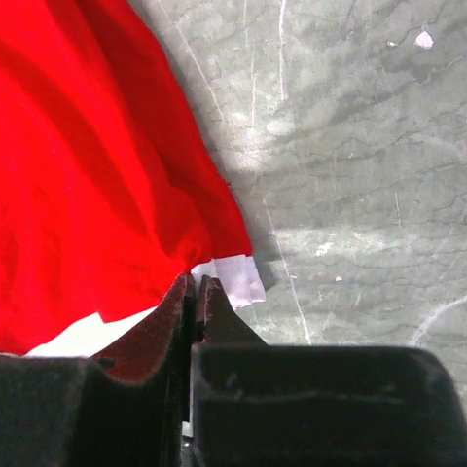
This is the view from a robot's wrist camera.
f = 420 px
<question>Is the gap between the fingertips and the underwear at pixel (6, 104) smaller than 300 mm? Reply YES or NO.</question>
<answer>YES</answer>
